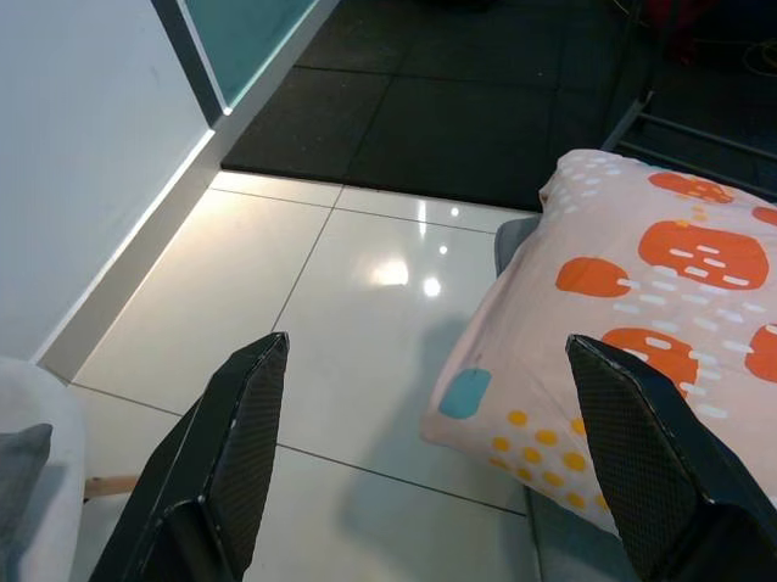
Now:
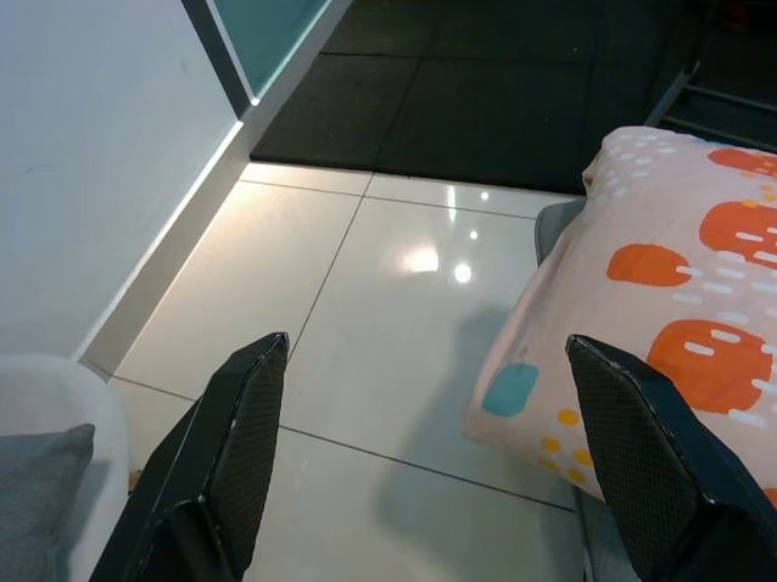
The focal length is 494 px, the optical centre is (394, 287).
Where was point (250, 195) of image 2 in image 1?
[219, 203]
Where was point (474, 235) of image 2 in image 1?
[443, 249]
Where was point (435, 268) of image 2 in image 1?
[404, 281]
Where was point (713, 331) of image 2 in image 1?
[647, 338]
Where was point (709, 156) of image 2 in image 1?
[649, 179]
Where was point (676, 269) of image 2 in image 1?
[617, 281]
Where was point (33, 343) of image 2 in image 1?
out of view
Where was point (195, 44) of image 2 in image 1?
[168, 52]
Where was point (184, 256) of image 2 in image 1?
[150, 262]
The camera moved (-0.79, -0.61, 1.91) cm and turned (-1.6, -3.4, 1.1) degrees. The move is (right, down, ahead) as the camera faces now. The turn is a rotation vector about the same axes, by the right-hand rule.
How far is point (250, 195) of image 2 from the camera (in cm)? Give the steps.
Same point in image 1: (219, 203)
Lens distortion: small
Without the rotation = (219, 203) rotated by (1.6, 3.4, -1.1) degrees = (249, 194)
Parallax in x = 249 - 250 = -1 px, too small to triangulate
Depth by eye ≈ 120.9 cm
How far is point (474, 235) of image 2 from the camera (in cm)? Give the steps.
Same point in image 1: (443, 249)
Lens distortion: small
Without the rotation = (443, 249) rotated by (1.6, 3.4, -1.1) degrees = (472, 234)
Parallax in x = 472 - 474 = -2 px, too small to triangulate
Depth by eye ≈ 103.9 cm
